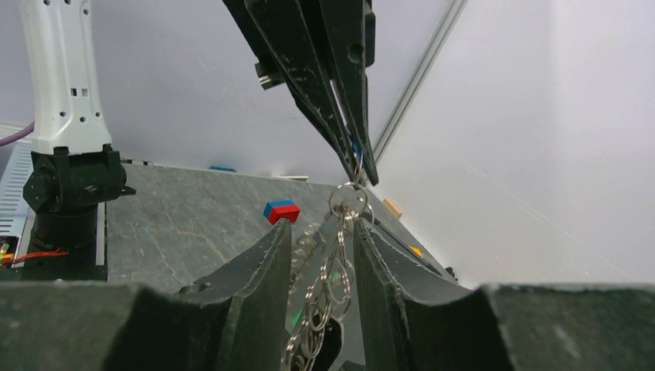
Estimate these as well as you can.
sensor-to-point at 471,349 distance: 3.8 cm
more remote of the point at 87,37 and the point at 153,137: the point at 153,137
the point at 632,52 camera range: 59.9 cm
depth reading for the point at 500,77: 78.0 cm
camera depth of the point at 632,49: 59.8 cm
straight-line distance the point at 632,52 to the point at 501,173: 30.6 cm
camera depth of the point at 501,173: 76.3 cm
spatial distance the point at 632,49 to the point at 471,349: 82.1 cm
